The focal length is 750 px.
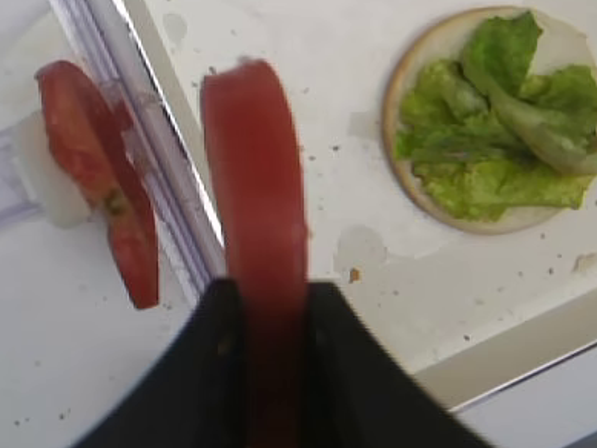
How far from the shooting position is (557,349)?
0.34 meters

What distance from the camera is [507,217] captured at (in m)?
0.32

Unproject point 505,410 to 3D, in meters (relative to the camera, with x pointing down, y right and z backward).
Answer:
(0.085, 0.095, -0.361)

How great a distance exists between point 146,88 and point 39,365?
0.12 meters

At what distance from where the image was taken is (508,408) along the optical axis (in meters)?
0.36

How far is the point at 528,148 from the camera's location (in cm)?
29.3

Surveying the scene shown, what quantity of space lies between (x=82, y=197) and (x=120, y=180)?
0.047ft

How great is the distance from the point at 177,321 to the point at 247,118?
0.723 ft

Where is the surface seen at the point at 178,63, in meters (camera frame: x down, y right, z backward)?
(-0.063, -0.047, -0.290)

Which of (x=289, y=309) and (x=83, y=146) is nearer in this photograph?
(x=289, y=309)

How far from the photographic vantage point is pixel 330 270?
1.064 ft

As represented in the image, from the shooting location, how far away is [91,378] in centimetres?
31.6

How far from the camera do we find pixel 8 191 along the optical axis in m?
0.29

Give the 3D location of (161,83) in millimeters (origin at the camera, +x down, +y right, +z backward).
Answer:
(-55, -54, -291)

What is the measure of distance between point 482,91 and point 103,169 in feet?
0.46

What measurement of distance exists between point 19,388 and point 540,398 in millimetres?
232

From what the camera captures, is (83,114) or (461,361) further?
(461,361)

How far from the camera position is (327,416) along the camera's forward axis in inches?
3.39

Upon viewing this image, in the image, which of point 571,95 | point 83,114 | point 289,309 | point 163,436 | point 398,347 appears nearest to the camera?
point 163,436

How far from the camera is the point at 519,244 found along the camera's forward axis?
34.0 centimetres

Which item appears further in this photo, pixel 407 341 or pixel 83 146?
pixel 407 341

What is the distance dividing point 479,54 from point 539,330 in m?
0.13

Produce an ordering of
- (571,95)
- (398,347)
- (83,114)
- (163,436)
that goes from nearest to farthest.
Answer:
(163,436) → (83,114) → (571,95) → (398,347)
